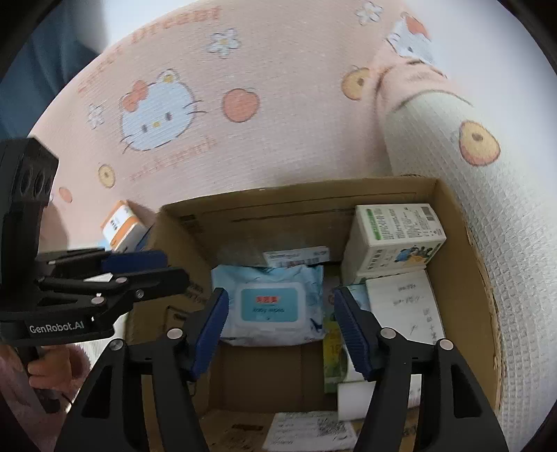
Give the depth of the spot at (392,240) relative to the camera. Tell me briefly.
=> 6.1 in or so.
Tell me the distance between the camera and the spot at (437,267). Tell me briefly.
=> It's roughly 6.4 in from the lens.
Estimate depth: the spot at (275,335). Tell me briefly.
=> It's 8.9 in away.
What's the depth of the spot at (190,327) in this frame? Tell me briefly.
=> Approximately 3.1 in.
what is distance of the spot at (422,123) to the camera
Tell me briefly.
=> 7.3 in, roughly.
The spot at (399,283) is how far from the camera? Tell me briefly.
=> I'd say 7.1 in.
